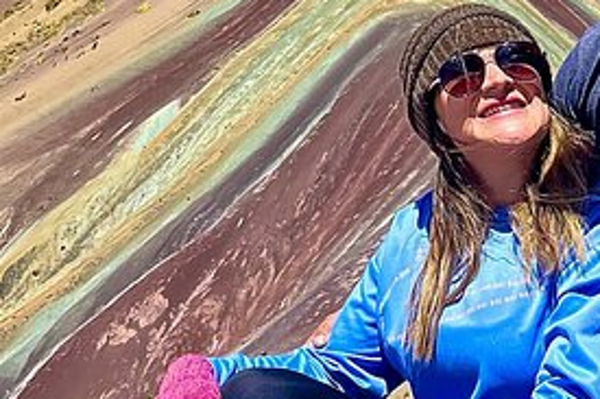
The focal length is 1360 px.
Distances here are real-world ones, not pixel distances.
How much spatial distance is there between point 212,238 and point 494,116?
8.76m

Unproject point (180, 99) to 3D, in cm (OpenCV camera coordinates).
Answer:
(-131, -109, 1487)

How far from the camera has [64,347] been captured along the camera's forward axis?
11.2m

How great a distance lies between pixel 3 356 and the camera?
11.5 metres

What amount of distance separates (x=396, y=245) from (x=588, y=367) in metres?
0.62

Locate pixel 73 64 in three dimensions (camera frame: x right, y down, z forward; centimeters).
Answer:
(-298, -178, 1798)

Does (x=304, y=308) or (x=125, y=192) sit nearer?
(x=304, y=308)

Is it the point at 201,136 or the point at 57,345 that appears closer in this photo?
the point at 57,345

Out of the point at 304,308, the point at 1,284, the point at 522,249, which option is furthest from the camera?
the point at 1,284

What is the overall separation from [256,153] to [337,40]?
1993 millimetres

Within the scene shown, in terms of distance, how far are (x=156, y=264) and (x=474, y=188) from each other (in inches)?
350

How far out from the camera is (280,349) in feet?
30.5

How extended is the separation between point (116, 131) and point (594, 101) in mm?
12043

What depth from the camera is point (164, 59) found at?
16250 millimetres

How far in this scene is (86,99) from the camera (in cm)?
1616

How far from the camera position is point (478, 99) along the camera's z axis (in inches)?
118

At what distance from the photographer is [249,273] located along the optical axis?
11183 millimetres

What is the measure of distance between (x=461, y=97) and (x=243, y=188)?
9221mm

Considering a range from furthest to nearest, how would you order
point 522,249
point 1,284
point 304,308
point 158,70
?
point 158,70 → point 1,284 → point 304,308 → point 522,249

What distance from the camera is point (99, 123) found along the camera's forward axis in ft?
50.2

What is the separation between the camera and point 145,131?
14.6 meters

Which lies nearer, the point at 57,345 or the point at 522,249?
the point at 522,249

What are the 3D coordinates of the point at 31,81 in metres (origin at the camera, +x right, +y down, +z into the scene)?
(-3.59, -1.58, 18.35)
